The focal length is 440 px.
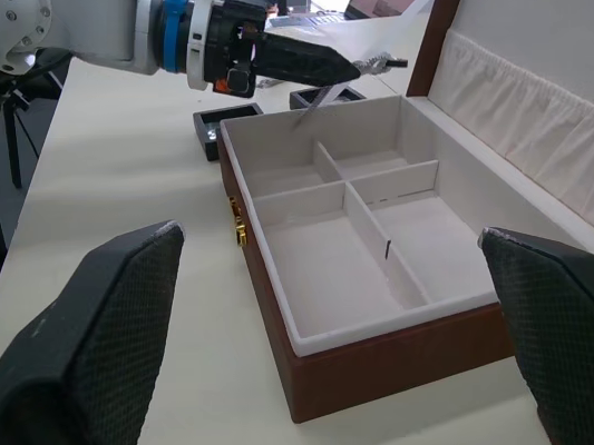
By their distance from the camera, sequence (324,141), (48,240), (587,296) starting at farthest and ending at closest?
1. (324,141)
2. (48,240)
3. (587,296)

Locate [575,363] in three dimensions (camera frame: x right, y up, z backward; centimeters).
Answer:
(4.5, -2.3, -7.0)

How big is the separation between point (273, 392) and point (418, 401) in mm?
75

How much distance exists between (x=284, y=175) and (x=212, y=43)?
131mm

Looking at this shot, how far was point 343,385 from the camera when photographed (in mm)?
207

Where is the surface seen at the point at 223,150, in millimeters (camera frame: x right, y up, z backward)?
(-58, 56, -338)

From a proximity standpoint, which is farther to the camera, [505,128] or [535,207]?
[505,128]

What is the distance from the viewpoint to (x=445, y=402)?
8.82 inches

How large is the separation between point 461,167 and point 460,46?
10.7 cm

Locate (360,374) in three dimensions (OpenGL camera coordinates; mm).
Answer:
(30, -71, -206)

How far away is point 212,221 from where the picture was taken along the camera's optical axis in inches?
13.41

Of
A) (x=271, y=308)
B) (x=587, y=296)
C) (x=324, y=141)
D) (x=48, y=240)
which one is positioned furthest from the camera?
(x=324, y=141)

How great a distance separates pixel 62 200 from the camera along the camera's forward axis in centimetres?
36.7

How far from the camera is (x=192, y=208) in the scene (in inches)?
13.93

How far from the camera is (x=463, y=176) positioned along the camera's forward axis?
31.5 cm

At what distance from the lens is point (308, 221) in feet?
1.078

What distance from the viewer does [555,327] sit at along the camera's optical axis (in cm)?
7.5

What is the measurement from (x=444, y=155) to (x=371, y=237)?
0.318 feet

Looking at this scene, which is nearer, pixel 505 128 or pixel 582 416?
pixel 582 416

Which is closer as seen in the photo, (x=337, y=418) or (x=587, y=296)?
(x=587, y=296)

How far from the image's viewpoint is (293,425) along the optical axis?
218mm

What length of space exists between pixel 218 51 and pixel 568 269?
264mm

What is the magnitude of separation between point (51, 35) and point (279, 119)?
0.564ft
